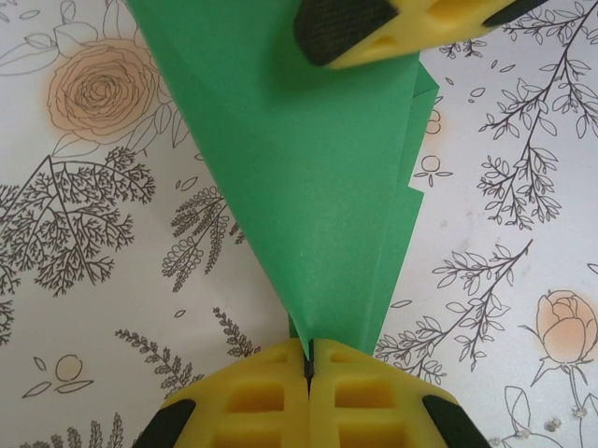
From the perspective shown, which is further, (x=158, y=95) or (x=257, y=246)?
(x=158, y=95)

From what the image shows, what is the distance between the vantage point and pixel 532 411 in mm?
92

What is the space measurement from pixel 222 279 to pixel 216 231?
1.5cm

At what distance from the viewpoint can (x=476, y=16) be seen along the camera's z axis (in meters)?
0.070

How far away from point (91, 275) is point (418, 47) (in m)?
0.107

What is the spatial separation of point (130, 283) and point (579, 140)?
14.3 centimetres

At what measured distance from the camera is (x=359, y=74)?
4.26 inches

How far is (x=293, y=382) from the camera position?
6.9 centimetres

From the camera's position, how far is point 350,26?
0.238 feet

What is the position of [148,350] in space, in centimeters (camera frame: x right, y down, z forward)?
(-4.3, 3.5, 10.0)

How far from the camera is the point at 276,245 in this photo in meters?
0.096

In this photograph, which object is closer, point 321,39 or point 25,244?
point 321,39

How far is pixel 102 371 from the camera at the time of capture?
9.9cm

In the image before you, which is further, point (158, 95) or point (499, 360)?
point (158, 95)

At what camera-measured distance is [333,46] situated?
77mm

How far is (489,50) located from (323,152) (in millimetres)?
72

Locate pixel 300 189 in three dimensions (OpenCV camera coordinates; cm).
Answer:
(-0.1, -1.0, 9.9)
